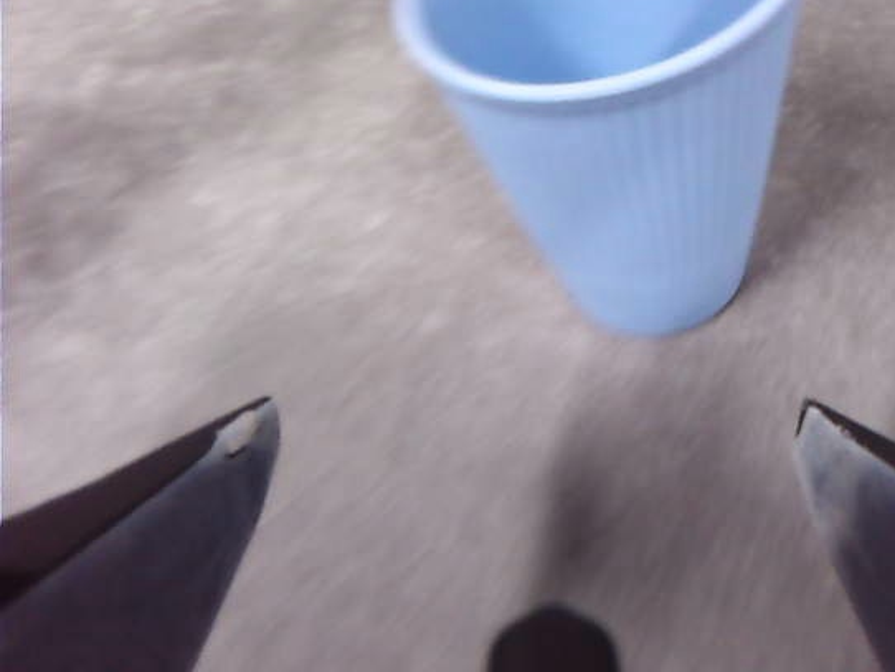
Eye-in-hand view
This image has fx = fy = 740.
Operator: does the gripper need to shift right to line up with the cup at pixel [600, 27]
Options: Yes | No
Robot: Yes
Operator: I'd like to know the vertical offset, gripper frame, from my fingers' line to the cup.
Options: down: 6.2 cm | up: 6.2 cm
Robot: up: 6.2 cm
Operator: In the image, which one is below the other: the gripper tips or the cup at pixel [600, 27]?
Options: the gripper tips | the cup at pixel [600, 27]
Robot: the gripper tips
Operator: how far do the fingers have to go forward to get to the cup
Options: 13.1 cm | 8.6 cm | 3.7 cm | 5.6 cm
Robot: 8.6 cm
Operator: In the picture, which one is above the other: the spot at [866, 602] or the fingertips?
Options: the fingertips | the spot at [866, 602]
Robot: the fingertips
